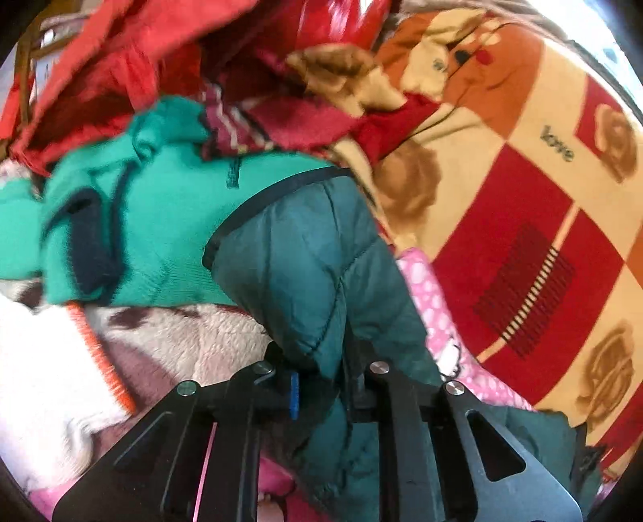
What distance is the spot at pixel column 163, row 323 from the camera at? 10.7 cm
Depth estimate for the spot at pixel column 498, row 354, please. 22.9 cm
Estimate the camera's range to the spot at pixel column 207, row 157. 14.5 cm
Camera distance of the spot at pixel column 328, row 286? 9.5 cm
Given the spot at pixel column 288, row 235 and the spot at pixel column 138, row 123, return the one farther from the camera. the spot at pixel column 138, row 123
Camera-to-spot at pixel column 133, row 356 range? 9.1 cm
